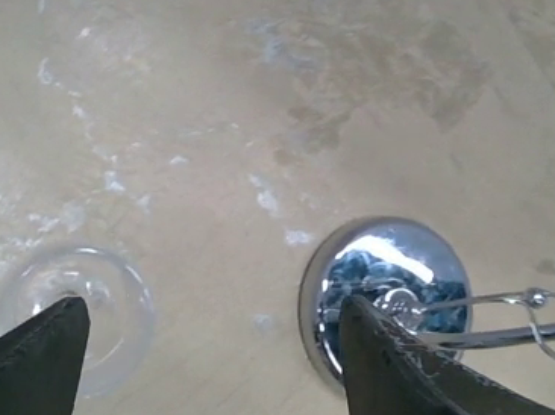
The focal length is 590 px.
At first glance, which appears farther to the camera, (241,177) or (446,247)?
(446,247)

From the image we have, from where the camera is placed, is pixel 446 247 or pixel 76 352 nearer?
pixel 76 352

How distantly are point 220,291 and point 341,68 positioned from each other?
0.666ft

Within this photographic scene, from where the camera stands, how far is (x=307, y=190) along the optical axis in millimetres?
458

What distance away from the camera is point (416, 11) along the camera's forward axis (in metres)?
0.511

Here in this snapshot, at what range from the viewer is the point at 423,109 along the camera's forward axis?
0.505 metres

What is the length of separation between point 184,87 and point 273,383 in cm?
22.8

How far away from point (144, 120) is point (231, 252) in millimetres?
113

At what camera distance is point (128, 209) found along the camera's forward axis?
0.406m

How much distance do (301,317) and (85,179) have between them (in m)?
0.186

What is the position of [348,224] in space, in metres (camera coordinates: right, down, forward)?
(0.054, 0.014, 0.464)

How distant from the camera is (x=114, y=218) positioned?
0.402 metres

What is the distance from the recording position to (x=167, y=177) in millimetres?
418

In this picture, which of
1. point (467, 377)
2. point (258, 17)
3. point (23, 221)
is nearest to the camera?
point (467, 377)

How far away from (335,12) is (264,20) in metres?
0.063

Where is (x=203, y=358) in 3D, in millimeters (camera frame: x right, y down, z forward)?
(-53, 107, 417)

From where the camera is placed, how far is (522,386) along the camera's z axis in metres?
0.519

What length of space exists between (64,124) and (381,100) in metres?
0.251

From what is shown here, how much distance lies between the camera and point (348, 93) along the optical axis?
1.570 feet

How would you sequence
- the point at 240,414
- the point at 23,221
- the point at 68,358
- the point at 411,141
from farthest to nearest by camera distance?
the point at 411,141
the point at 240,414
the point at 23,221
the point at 68,358

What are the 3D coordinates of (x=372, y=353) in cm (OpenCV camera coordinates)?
(1.8, 2.8, 11.3)

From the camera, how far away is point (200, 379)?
0.415m

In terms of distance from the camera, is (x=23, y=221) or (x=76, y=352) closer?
(x=76, y=352)
